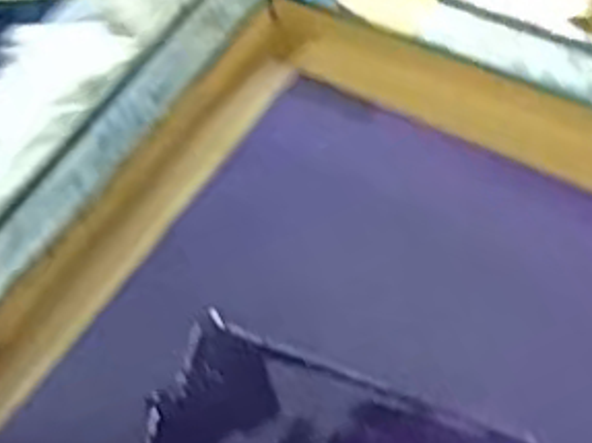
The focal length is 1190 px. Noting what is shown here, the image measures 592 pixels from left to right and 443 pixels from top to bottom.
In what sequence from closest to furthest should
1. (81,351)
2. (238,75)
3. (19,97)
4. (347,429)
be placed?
1. (347,429)
2. (81,351)
3. (238,75)
4. (19,97)

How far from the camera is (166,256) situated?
1.935 ft

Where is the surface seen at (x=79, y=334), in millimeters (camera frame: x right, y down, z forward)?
(-104, 54, 564)

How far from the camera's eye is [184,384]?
1.746ft

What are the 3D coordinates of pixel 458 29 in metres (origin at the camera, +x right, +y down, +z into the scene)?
(0.080, -0.095, 0.614)

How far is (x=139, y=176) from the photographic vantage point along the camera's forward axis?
0.596 m

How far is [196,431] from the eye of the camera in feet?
1.692

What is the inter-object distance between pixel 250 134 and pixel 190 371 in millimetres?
145

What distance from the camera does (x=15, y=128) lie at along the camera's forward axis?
111.0cm

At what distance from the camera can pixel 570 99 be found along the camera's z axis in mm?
591

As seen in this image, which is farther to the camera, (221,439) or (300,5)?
(300,5)

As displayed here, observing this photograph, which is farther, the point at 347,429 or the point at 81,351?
the point at 81,351

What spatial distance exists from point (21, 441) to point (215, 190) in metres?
0.160

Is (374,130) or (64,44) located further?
(64,44)

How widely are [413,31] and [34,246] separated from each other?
0.221 metres

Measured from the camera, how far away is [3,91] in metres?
1.096

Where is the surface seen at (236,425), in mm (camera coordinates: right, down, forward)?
(-26, 90, 519)

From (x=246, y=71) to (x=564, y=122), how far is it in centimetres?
16.4

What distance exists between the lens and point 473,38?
61.2 cm

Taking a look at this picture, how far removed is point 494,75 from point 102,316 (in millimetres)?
232

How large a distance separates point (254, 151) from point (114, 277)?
0.099 metres

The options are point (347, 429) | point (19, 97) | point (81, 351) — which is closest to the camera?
point (347, 429)

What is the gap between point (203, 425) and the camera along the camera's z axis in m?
0.518
